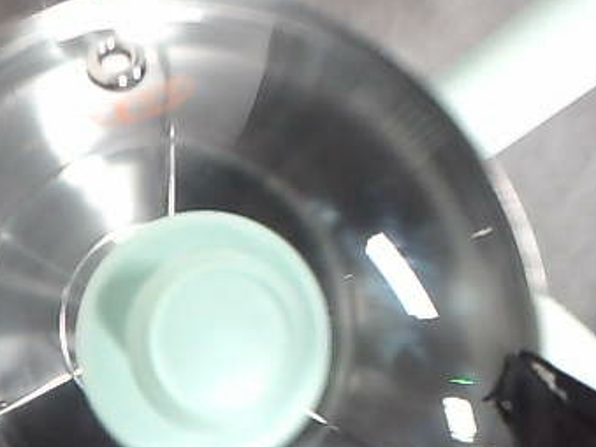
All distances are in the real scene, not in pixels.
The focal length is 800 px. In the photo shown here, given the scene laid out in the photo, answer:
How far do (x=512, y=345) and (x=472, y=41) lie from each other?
204 mm

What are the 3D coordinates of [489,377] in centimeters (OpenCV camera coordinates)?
(4.4, 3.6, 19.2)

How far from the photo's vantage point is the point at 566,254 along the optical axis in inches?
14.05

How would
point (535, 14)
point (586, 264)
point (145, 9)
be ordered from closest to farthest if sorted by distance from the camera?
point (145, 9) < point (535, 14) < point (586, 264)

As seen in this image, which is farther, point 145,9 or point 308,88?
point 308,88

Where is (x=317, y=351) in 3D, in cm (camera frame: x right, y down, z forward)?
(0.3, 2.3, 14.8)

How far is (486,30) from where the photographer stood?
1.187 ft

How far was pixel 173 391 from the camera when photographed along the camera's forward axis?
128 mm

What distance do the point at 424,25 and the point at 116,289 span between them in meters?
0.246

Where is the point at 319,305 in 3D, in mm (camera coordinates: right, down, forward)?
(4, 16, 155)

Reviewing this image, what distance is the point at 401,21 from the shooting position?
0.353 m

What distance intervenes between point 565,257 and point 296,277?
240mm

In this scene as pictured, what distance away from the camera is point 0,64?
0.554 ft

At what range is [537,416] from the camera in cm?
11.3

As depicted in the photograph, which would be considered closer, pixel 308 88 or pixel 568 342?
pixel 308 88

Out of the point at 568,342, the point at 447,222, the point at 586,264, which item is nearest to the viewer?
the point at 447,222

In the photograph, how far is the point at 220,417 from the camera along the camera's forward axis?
0.131 meters

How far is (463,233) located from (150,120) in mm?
82

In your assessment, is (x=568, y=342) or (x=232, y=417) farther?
(x=568, y=342)

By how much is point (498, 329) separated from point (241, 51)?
3.50 inches

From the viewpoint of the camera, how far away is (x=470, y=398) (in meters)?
0.194

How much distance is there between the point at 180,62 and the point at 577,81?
0.119 m

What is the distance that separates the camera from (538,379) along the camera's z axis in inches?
4.43
